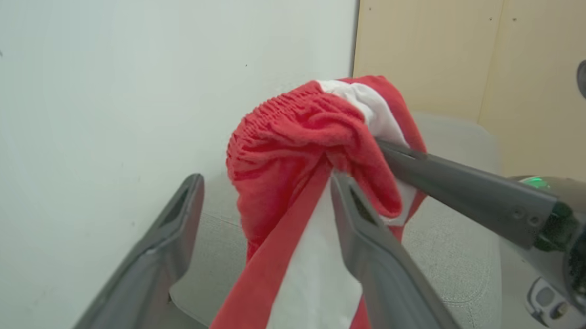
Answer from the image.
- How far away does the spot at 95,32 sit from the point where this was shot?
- about 49 cm
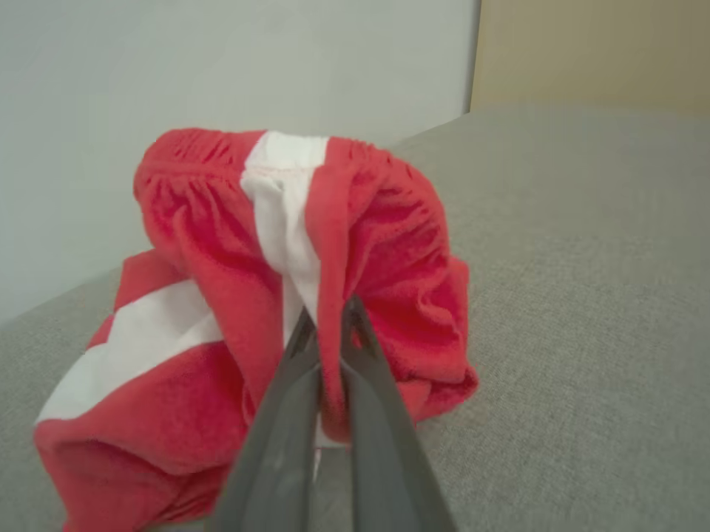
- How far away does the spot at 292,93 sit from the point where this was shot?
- about 52 cm
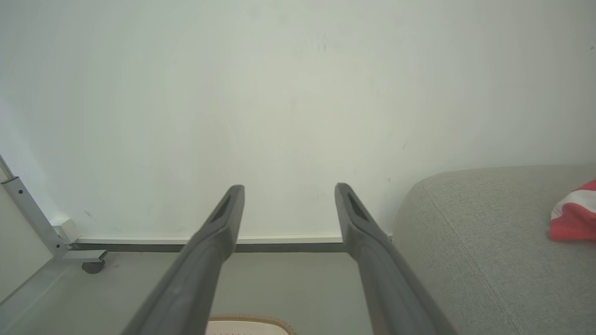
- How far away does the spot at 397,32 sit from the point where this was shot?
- about 44 cm
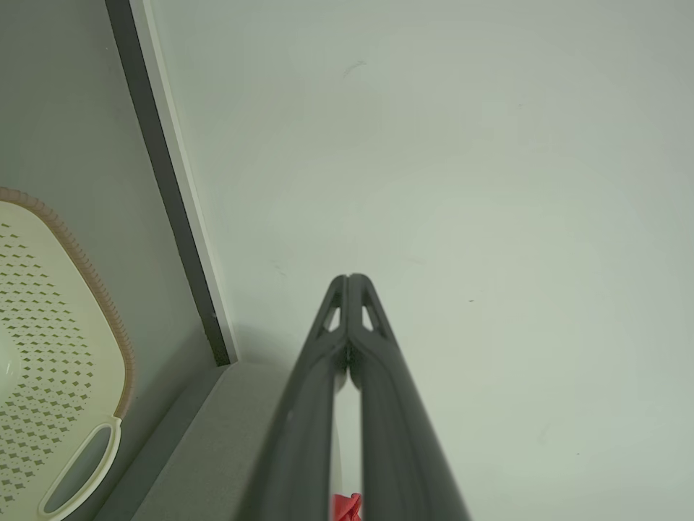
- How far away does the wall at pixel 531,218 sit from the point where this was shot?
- about 42 cm
